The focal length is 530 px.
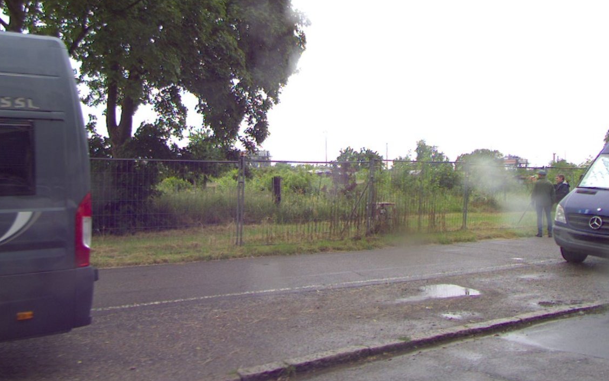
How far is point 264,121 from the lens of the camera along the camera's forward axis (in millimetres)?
17636

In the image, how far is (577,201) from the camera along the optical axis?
1008cm

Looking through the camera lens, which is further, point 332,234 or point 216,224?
point 216,224

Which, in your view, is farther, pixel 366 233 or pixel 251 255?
pixel 366 233

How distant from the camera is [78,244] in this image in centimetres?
425

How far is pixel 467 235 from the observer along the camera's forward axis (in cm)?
1416

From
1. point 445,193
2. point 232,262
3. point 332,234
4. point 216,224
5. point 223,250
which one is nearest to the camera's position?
point 232,262

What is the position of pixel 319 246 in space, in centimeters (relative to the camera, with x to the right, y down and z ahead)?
(30, 114, 1160)

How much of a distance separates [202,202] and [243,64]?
25.7 feet

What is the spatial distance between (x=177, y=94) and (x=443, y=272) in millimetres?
8884

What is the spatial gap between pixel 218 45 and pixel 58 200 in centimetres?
876

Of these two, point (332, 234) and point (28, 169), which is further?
point (332, 234)

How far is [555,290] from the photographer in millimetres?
8170

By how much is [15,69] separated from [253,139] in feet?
45.2

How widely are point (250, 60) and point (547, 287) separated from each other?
9.19 m

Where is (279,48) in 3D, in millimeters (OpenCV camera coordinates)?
(-746, -3814, 14773)

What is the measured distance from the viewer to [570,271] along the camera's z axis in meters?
9.77

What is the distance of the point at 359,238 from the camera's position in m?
12.5

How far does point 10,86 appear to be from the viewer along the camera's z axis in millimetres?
3883

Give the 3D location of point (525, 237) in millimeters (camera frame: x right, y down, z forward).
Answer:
(5888, 1185, 14853)

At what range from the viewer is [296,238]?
12147 millimetres

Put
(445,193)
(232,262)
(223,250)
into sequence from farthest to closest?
1. (445,193)
2. (223,250)
3. (232,262)

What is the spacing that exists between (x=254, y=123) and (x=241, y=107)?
1355 mm
